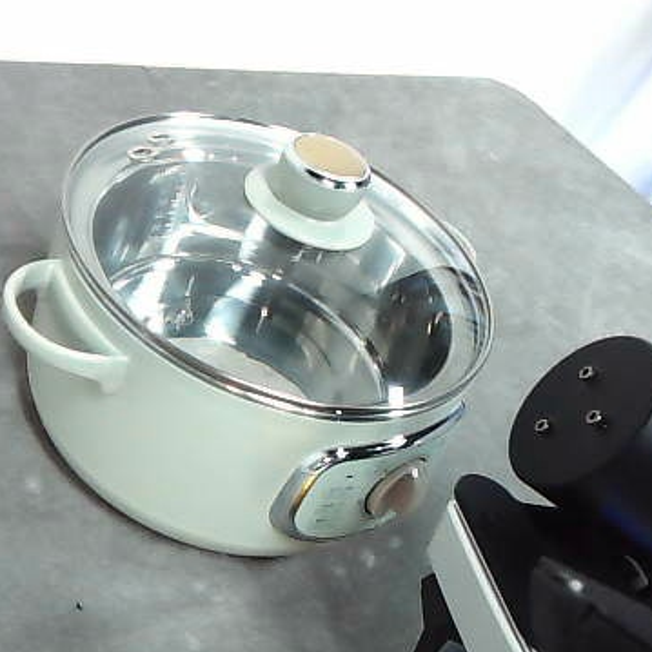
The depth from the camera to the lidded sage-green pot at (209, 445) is 381 millimetres.
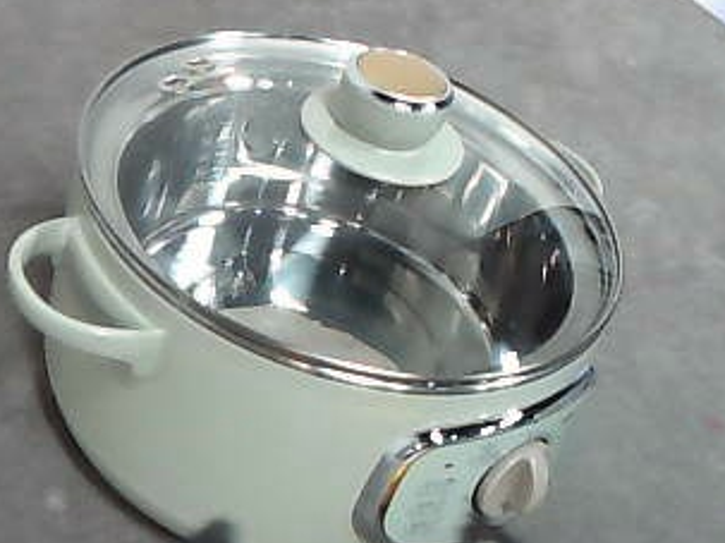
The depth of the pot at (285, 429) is 396 millimetres.
